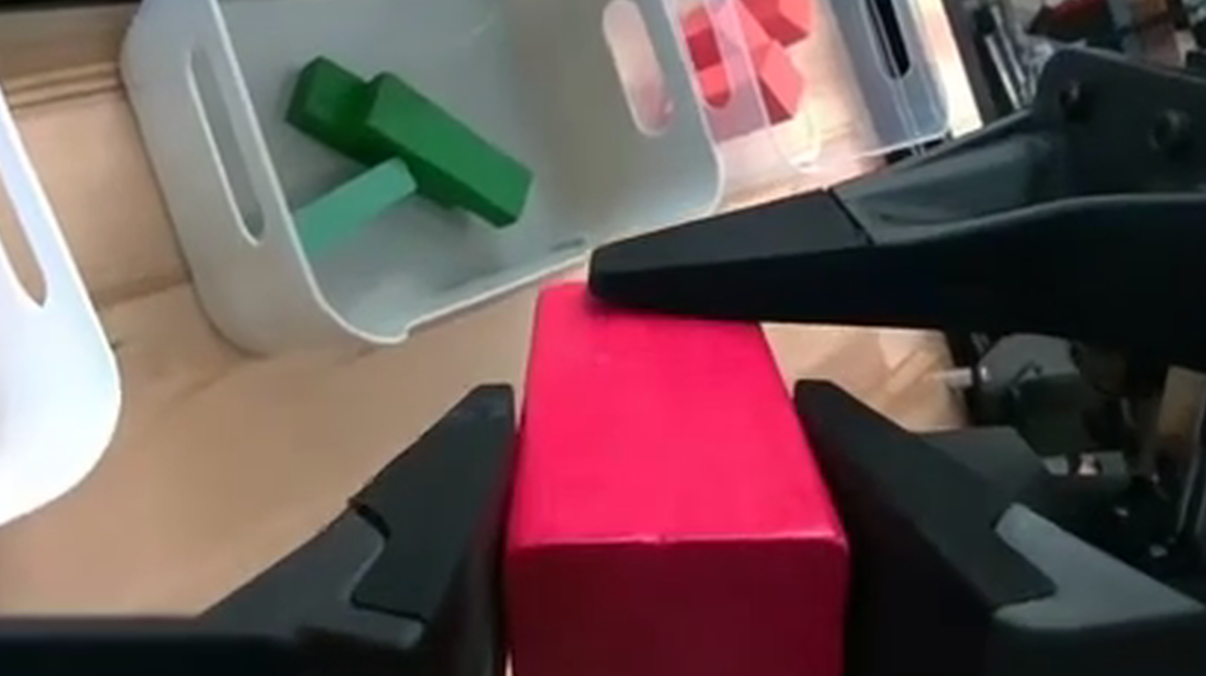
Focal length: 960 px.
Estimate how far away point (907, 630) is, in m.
0.073
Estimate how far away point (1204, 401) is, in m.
0.142
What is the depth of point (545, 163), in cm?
42.6
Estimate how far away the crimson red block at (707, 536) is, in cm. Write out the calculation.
Real size ≈ 2.7 cm
Edges: (507, 536), (842, 536)
Size in the image = 842 − 507 = 335 px
Depth = focal length × real size / size in the image = 960 × 2.7 / 335 = 7.7 cm
